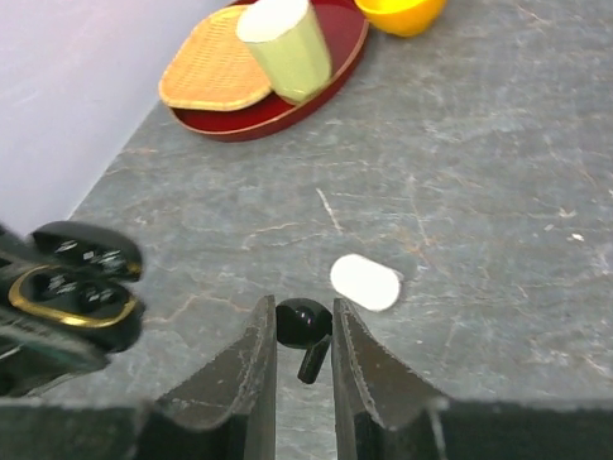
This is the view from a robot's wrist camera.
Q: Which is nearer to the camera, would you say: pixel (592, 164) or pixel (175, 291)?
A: pixel (592, 164)
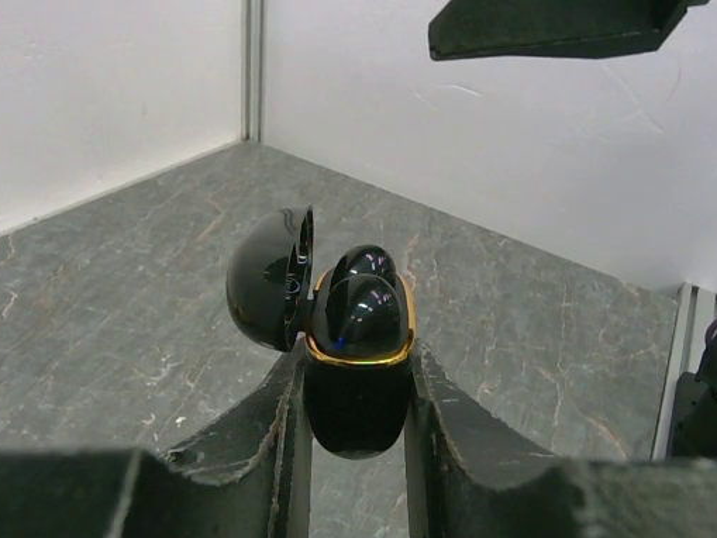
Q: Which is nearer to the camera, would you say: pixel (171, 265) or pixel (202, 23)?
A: pixel (171, 265)
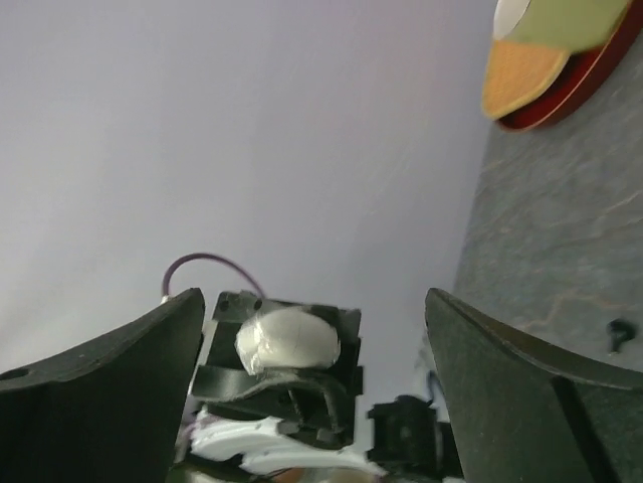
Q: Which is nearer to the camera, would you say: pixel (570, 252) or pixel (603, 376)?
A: pixel (603, 376)
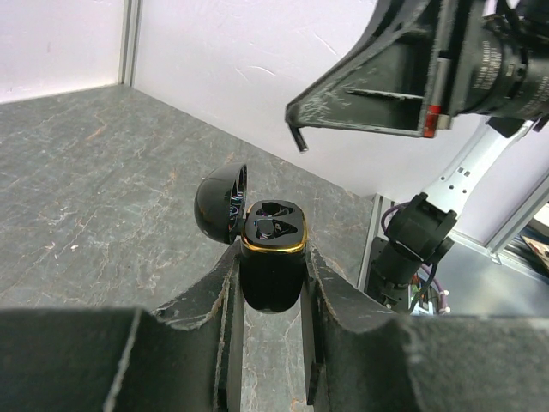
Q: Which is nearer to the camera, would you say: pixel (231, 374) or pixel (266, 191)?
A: pixel (231, 374)
